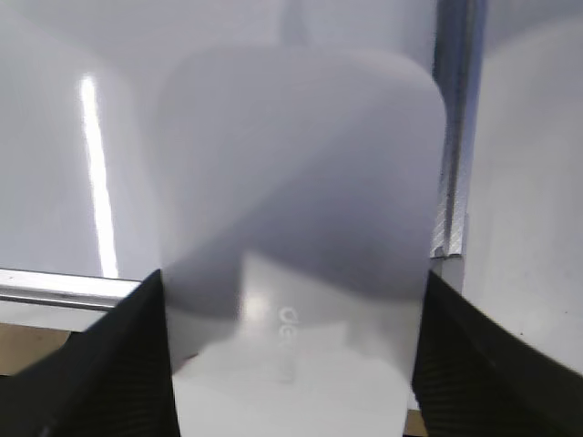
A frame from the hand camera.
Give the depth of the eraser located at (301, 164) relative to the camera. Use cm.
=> 9.4 cm
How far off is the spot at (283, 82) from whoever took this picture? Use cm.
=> 9.1 cm
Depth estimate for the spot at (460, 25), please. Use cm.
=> 17.4 cm
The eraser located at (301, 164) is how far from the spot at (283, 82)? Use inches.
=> 0.7 in
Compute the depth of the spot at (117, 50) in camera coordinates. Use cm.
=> 20.6 cm
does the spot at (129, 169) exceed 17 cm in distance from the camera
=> Yes
